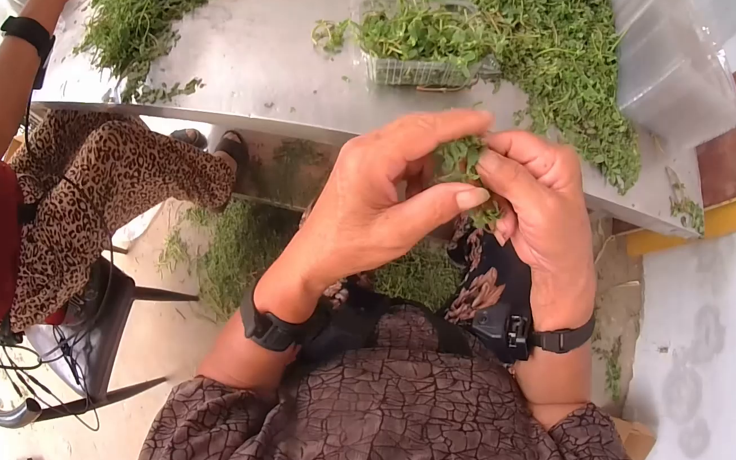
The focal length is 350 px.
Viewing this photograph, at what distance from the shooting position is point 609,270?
991mm

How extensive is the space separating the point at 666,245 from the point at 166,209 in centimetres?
175.2

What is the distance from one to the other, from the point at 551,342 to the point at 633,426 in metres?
0.847

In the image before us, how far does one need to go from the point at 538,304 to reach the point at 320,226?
187 mm

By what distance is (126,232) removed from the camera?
103.1cm

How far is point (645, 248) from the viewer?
961 millimetres

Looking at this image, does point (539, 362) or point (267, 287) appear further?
point (539, 362)

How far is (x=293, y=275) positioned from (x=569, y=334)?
220 millimetres

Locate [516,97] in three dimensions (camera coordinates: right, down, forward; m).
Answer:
(0.155, -0.140, 0.322)

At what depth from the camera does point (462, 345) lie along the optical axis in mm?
396

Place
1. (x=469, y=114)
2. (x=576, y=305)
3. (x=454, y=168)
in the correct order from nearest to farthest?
(x=469, y=114) < (x=454, y=168) < (x=576, y=305)

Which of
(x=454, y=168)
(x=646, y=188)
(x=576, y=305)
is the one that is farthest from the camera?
(x=646, y=188)

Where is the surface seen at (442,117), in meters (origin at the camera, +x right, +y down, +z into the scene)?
(0.040, -0.061, 0.178)

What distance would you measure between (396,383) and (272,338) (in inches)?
4.42

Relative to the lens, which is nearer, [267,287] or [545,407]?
[267,287]

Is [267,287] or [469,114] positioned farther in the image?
[267,287]

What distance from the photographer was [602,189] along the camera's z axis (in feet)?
1.016

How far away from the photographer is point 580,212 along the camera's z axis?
0.639 feet

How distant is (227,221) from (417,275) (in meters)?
0.612

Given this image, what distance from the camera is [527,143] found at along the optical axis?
20.2 centimetres

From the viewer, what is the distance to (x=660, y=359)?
73.6cm

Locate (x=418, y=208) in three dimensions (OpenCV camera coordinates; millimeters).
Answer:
(28, -12, 192)

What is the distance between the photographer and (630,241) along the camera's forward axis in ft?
3.239
